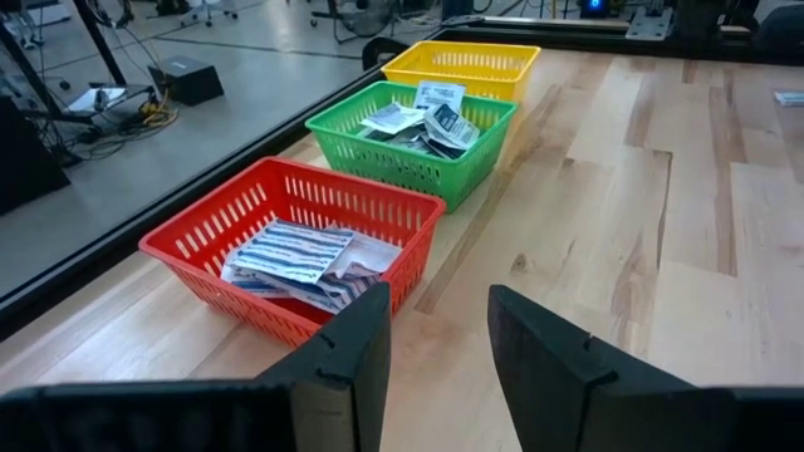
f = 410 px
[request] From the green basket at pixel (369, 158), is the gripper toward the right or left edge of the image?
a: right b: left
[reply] a
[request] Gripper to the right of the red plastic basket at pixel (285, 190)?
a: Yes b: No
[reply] a
